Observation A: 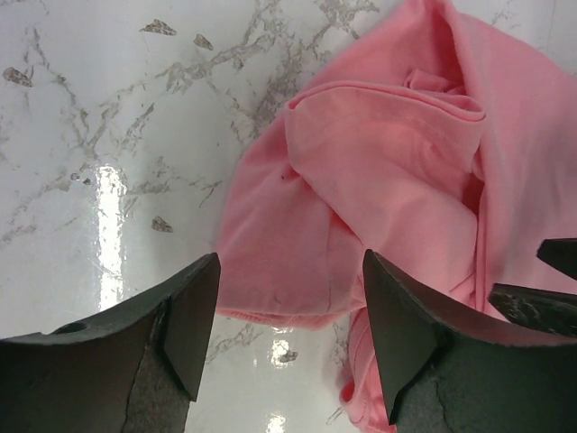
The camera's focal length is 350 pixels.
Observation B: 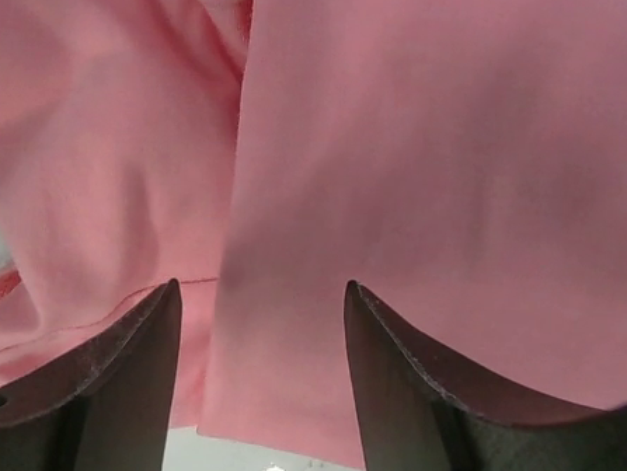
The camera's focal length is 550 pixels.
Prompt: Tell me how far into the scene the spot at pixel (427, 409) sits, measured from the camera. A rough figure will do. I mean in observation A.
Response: 8 cm.

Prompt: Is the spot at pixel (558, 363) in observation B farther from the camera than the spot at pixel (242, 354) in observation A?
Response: No.

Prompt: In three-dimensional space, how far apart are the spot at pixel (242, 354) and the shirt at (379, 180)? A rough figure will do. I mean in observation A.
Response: 12 cm.

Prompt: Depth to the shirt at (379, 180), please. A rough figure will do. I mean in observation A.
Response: 17 cm.

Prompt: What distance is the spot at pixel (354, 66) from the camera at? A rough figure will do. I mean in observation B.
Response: 14 cm.

